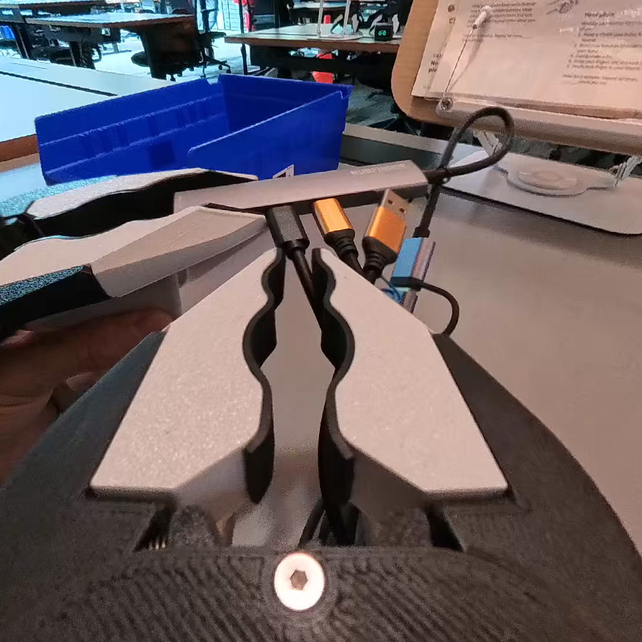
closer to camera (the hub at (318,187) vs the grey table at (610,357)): the hub
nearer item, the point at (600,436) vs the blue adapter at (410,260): the blue adapter at (410,260)
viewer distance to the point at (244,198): 16 centimetres
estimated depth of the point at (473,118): 22 centimetres
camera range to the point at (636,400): 26 centimetres
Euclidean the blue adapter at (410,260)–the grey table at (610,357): 21 centimetres
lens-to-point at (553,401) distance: 26 centimetres
